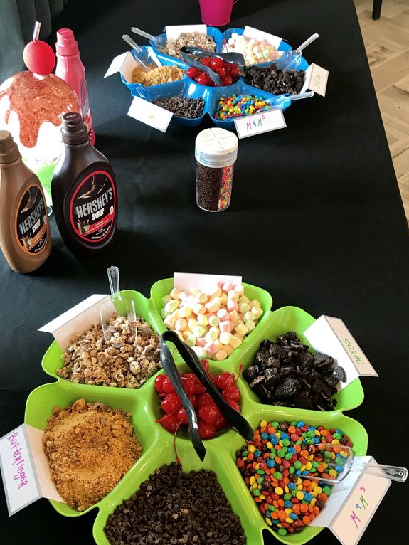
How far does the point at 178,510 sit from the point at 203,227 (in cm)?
63

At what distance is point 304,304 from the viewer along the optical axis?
1.03m

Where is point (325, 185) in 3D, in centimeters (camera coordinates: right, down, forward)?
(28, -20, 130)

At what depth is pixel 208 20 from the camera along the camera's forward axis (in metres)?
1.79

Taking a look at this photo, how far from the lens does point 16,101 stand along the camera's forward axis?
108 cm

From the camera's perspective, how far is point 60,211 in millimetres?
1004

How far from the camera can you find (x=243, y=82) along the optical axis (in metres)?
1.46

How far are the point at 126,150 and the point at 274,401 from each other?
0.78 meters

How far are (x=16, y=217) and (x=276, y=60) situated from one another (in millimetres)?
941

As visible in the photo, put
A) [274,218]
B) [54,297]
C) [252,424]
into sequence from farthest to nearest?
[274,218]
[54,297]
[252,424]

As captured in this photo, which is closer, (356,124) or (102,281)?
(102,281)

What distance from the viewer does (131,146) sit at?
139 centimetres

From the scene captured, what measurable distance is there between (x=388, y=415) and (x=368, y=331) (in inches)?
6.9

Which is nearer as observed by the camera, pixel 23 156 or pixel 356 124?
pixel 23 156

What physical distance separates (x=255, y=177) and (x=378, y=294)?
1.41 feet

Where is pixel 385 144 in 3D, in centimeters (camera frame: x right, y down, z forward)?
(46, -32, 141)

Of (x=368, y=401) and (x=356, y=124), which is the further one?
(x=356, y=124)

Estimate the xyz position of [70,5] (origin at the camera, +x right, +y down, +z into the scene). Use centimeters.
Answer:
(-45, -90, 188)

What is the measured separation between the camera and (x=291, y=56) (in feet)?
5.10

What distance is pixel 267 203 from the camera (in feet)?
4.12

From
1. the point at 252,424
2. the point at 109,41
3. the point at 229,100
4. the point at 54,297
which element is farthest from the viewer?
the point at 109,41

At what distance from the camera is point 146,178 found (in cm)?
130

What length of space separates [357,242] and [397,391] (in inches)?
14.6
